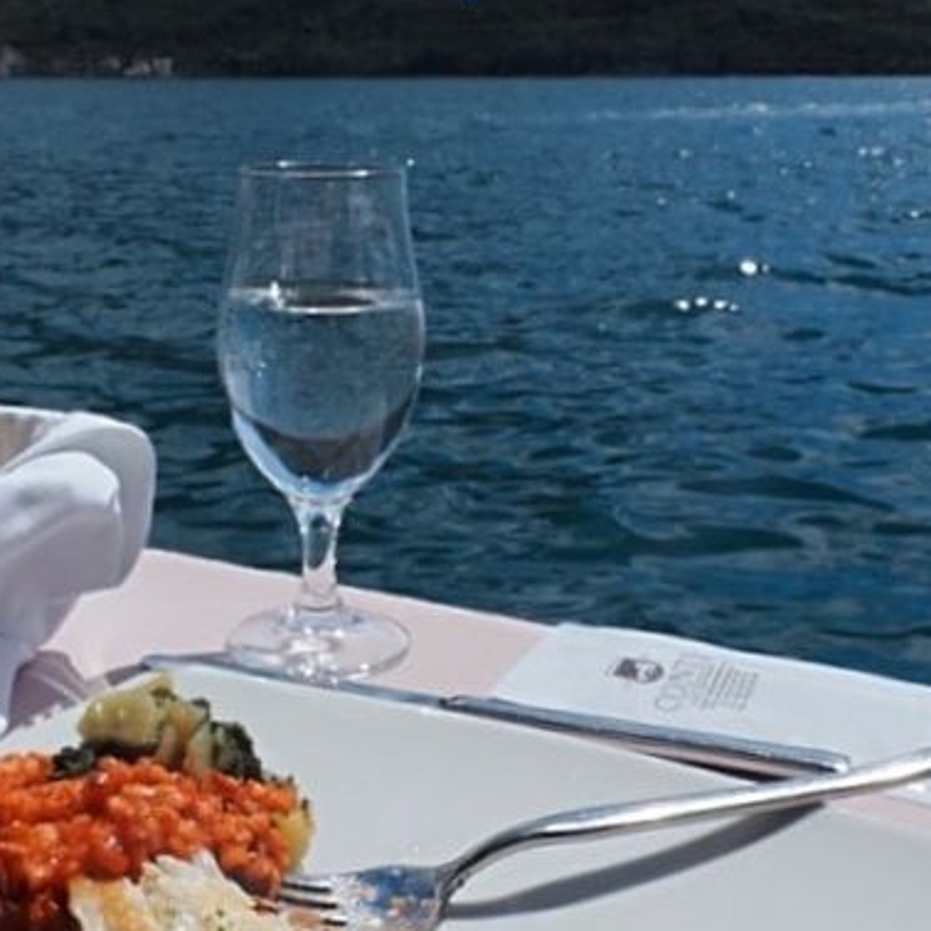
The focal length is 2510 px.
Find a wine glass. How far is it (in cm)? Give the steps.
Position in the image: (321, 385)
Edges: (316, 676), (321, 168)
Size in pixels = √((321 - 316)² + (676 - 168)²) = 508 px
True size ≈ 15.5 cm
Distance = focal length · true size / size in pixels = 2510 · 15.5 / 508 = 76.6 cm
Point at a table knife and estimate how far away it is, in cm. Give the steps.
Position in the image: (557, 720)
Edges: (144, 656), (843, 764)
Size in pixels = √((843 - 144)² + (764 - 656)²) = 707 px
True size ≈ 19.0 cm
Distance = focal length · true size / size in pixels = 2510 · 19.0 / 707 = 67.5 cm
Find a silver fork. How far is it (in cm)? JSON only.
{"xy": [434, 885], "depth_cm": 60.1}
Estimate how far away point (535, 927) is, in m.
0.589
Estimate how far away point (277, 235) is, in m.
0.758
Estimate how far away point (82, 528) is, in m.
0.729
